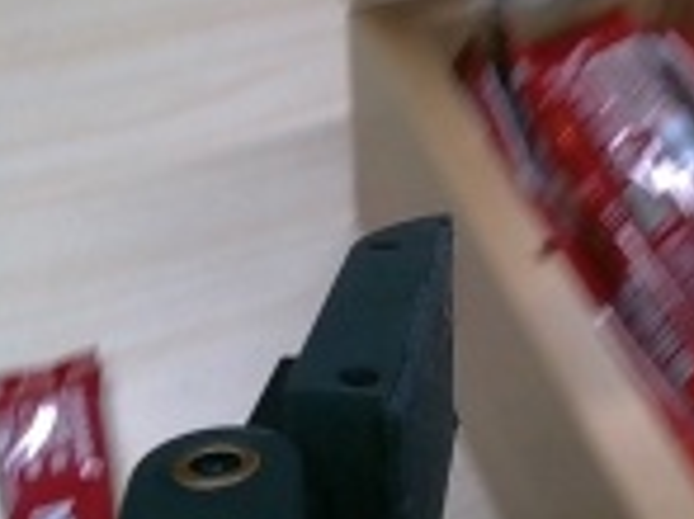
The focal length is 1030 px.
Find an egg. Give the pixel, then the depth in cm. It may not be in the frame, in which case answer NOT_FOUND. NOT_FOUND
Point to any red packets, then give the depth in cm. It may not be in the frame, in which case answer NOT_FOUND. [663, 195], 19.9 cm
Estimate the distance from the camera to point [677, 214]. 19.6 cm
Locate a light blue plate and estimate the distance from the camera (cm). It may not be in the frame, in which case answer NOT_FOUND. NOT_FOUND
Does point [620, 379] lie beyond 9 cm of the camera? Reply YES or NO. YES
